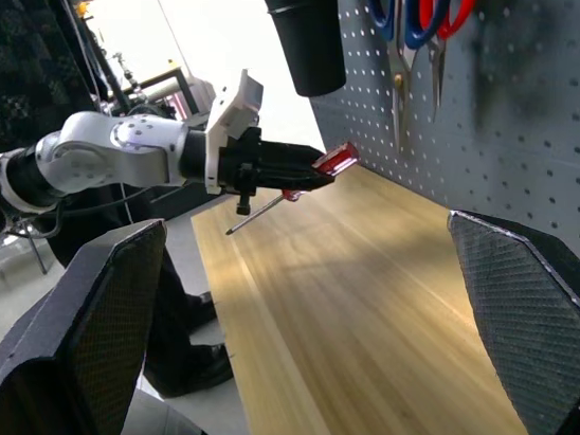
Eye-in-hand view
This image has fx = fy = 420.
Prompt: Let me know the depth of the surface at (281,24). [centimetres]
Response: Around 43.3 centimetres

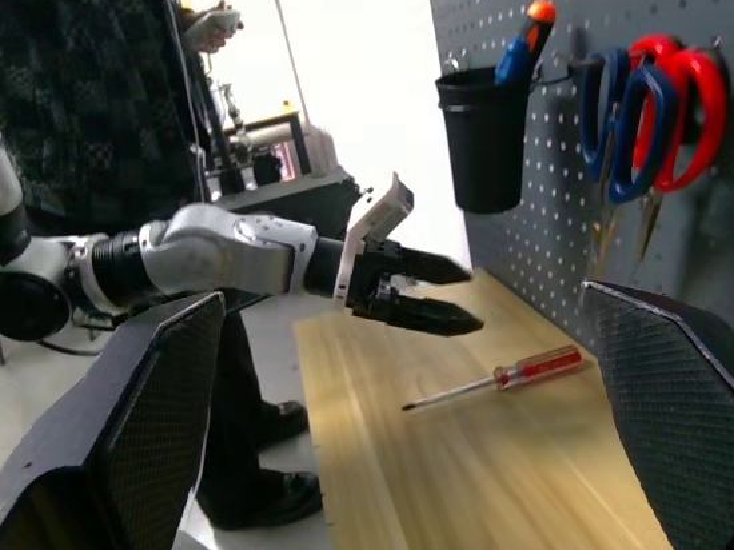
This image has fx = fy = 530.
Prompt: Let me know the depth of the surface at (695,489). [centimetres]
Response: Around 7.1 centimetres

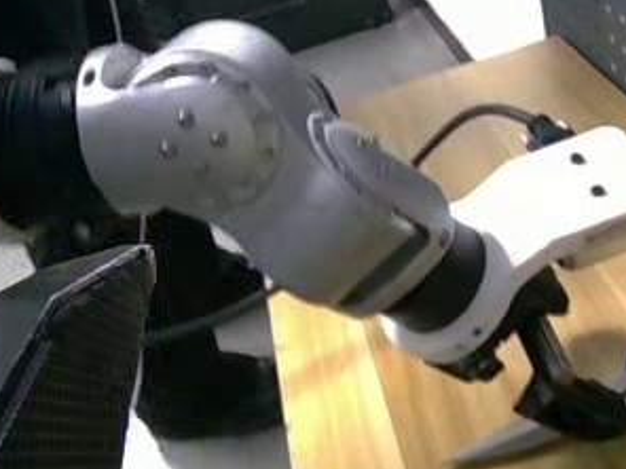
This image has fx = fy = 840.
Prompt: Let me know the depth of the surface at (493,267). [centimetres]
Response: Around 32.9 centimetres

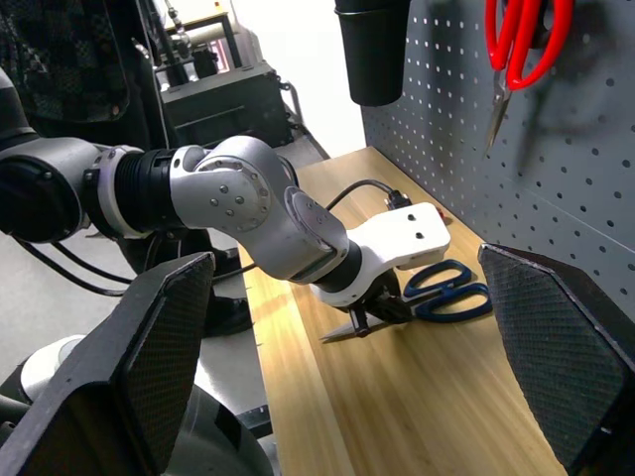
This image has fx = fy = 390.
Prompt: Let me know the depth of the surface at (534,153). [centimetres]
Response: Around 33.3 centimetres

